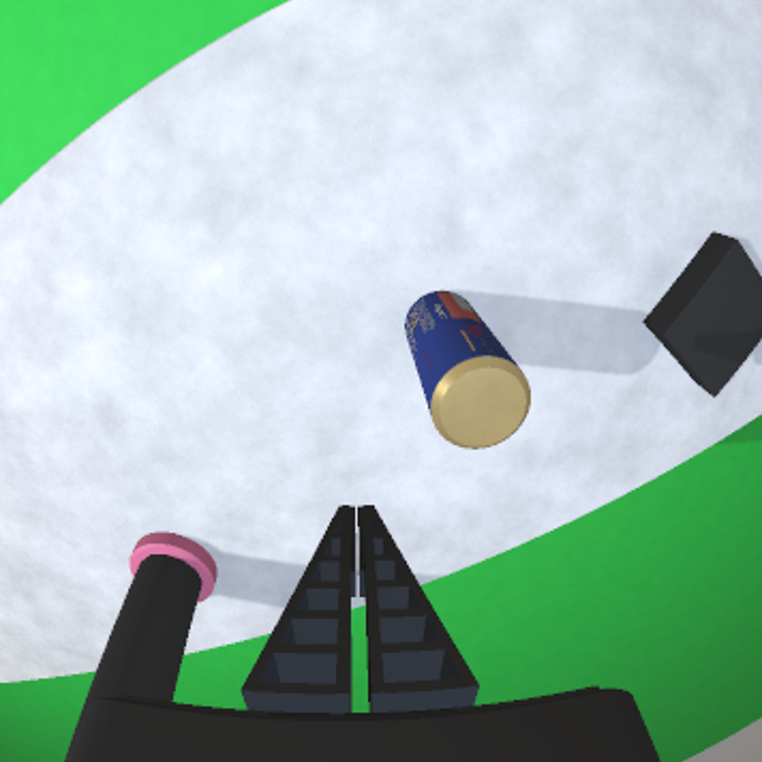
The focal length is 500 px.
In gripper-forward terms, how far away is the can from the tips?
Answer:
0.107 m.
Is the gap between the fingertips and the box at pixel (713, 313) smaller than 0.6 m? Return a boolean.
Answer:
True
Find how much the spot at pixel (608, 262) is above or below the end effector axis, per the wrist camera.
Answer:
Up by 0.035 m.
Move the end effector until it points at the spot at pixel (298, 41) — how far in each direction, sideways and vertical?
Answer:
Left by 0.036 m; up by 0.185 m.
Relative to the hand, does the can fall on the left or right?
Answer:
Right.
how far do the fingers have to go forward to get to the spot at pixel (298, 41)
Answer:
0.236 m.
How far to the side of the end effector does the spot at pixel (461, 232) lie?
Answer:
Right by 0.076 m.
